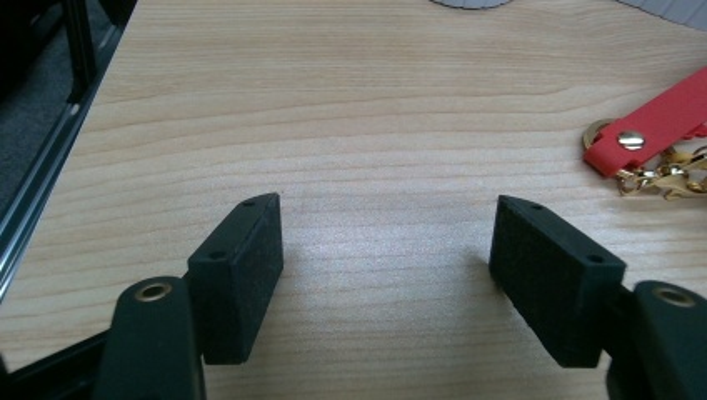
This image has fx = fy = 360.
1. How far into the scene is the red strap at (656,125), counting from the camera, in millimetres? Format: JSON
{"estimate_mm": 121}
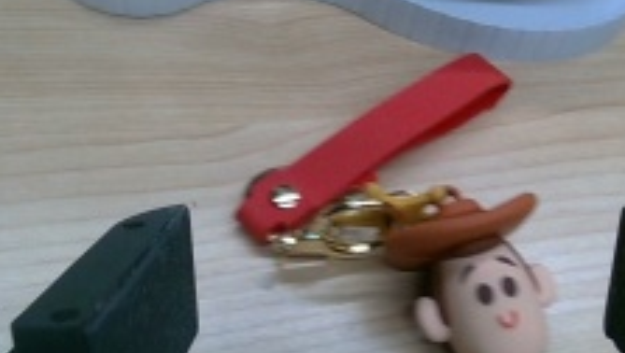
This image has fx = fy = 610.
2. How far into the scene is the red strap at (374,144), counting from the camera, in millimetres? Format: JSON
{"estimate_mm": 180}
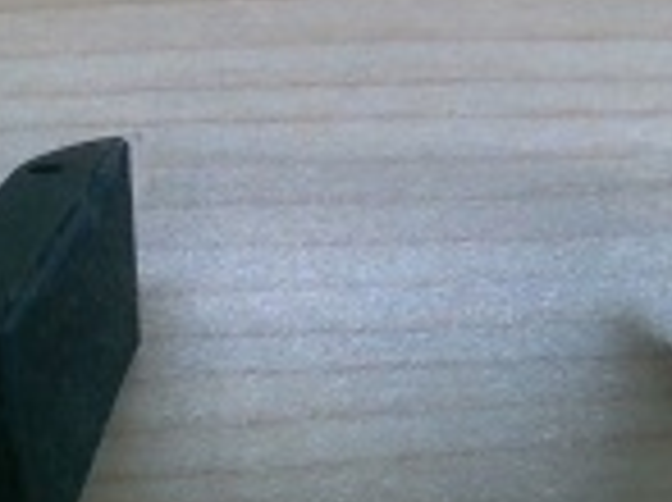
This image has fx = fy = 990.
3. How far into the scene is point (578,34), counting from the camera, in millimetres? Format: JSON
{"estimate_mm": 127}
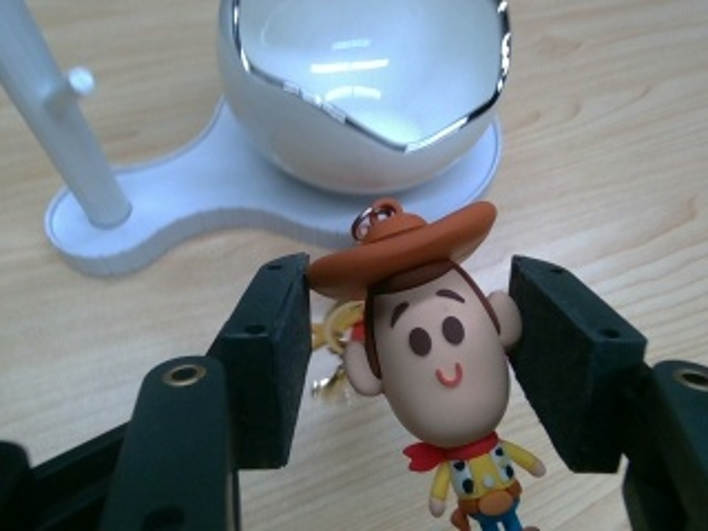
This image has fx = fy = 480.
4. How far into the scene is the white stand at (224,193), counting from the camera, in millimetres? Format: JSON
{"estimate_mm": 247}
